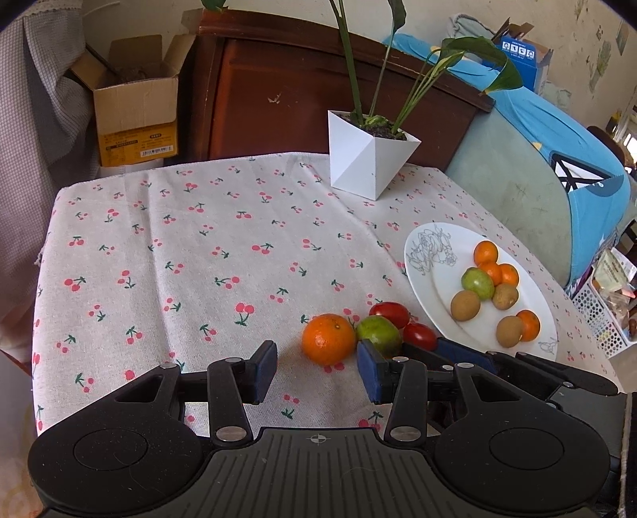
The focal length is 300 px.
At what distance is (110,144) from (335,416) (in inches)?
17.70

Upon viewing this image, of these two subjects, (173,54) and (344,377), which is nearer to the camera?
(344,377)

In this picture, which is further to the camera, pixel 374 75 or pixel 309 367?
pixel 374 75

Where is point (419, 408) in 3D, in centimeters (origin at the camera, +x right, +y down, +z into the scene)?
(2.7, 3.5, 7.1)

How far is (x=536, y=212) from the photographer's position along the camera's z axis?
0.398 meters

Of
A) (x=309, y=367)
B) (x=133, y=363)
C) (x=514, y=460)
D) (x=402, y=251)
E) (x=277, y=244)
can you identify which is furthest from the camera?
(x=402, y=251)

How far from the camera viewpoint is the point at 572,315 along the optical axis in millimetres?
308

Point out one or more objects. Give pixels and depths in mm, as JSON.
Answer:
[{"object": "loose orange", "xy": [328, 339], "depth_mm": 170}]

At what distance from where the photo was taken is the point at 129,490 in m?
0.036

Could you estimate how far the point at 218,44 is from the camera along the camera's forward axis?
213mm

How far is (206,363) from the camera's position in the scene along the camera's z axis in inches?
6.21

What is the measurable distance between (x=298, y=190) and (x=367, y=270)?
0.126 m

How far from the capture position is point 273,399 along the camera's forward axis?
0.510 feet

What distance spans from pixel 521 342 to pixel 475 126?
42.2 cm

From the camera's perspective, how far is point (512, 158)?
41.2 centimetres

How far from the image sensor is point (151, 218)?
22.3 centimetres

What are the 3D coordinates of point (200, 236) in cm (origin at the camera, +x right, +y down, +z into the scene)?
(-9.7, -3.1, 22.6)

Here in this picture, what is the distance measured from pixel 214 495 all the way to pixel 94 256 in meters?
0.211
